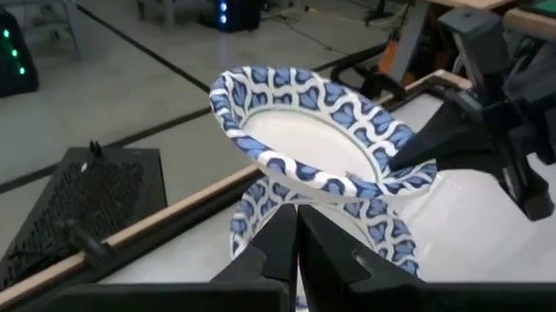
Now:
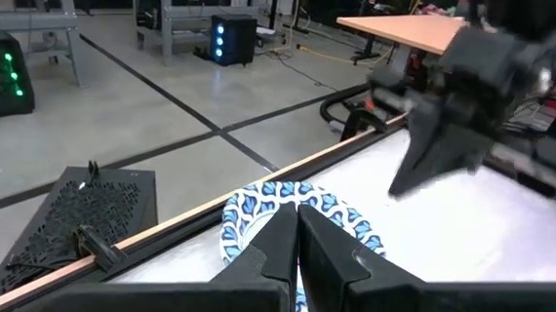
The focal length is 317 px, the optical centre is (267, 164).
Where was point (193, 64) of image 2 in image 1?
[197, 33]
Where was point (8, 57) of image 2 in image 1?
[6, 33]
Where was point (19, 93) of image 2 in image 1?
[22, 71]
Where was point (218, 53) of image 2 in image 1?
[223, 19]
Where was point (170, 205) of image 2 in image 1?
[179, 180]
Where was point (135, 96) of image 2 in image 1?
[138, 69]
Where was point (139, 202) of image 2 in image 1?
[145, 181]
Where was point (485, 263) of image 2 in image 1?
[523, 245]
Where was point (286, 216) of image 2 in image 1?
on the gripper
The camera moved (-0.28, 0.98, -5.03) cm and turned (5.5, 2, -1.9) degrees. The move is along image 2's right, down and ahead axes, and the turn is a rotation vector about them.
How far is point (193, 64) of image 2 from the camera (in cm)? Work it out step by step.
Match in image 1: (197, 33)
Lens distortion: small
With the camera's turn undone = (197, 33) rotated by (-5.5, -2, 1.9) degrees = (192, 64)
Shift in x = 192 - 193 = -1 px, too small to triangulate
Depth by eye ~ 331.3 cm
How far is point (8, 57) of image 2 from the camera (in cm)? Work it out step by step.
Match in image 1: (6, 33)
Lens distortion: small
With the camera's turn undone = (6, 33) rotated by (-5.5, -2, 1.9) degrees = (1, 56)
Shift in x = 1 - 8 = -7 px, too small to triangulate
Depth by eye ~ 193.7 cm
